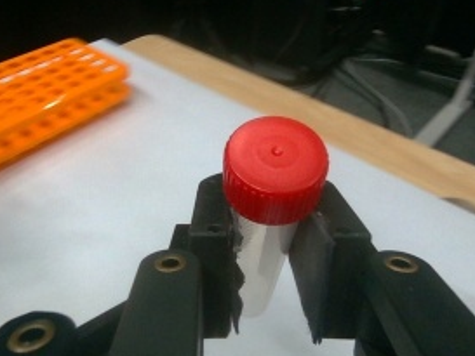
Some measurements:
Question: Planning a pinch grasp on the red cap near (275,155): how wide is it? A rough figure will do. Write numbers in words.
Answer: Two centimetres

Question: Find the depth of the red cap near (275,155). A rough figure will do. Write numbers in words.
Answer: Eight centimetres

